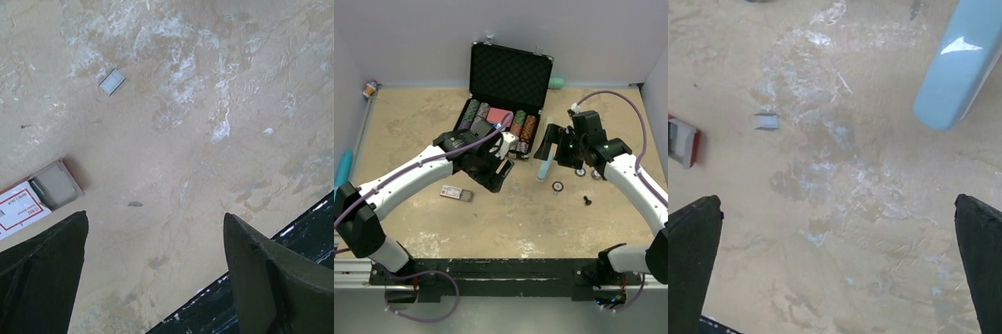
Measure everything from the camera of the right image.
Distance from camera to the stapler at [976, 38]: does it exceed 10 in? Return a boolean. False
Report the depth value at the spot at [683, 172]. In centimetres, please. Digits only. 43.1
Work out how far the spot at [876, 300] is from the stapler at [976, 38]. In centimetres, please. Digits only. 23.1
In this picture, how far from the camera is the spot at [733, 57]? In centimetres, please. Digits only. 35.7
